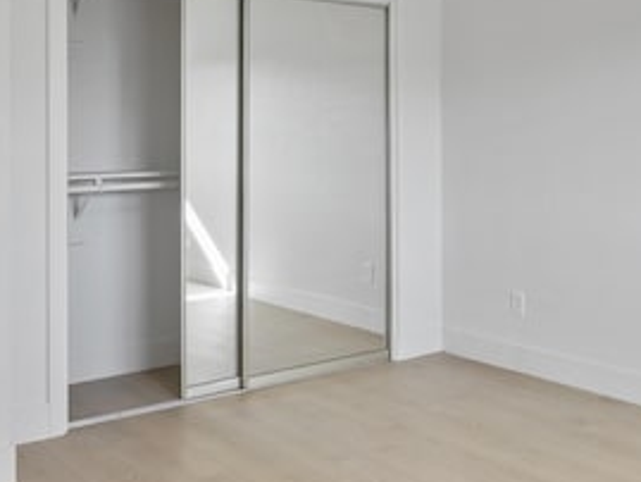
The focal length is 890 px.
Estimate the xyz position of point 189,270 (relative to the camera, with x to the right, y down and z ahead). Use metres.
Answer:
(-0.64, 0.14, 4.65)

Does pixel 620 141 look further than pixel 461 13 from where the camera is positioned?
No

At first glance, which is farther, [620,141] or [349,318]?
[349,318]

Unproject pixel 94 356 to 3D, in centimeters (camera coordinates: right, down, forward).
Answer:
(-118, 60, 500)

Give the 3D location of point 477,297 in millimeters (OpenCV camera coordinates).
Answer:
(930, 328, 5196)

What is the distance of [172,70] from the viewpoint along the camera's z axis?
16.2ft

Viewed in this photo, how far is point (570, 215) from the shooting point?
4.57 meters

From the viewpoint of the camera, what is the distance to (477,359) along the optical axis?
5190mm

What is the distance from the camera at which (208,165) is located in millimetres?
4588

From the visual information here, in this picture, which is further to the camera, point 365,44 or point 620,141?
point 365,44

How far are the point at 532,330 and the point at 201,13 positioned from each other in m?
2.43

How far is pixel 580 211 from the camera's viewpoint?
4.51 m

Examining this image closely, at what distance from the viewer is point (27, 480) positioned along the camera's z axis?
145 inches

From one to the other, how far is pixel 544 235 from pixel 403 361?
1141mm

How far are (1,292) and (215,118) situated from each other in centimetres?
144

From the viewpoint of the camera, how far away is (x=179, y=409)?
14.8ft

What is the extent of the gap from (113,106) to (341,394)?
6.40ft

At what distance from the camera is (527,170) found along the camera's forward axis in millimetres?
4797

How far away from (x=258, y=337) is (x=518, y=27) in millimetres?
2193

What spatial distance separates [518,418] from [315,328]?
135cm

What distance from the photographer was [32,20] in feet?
12.9
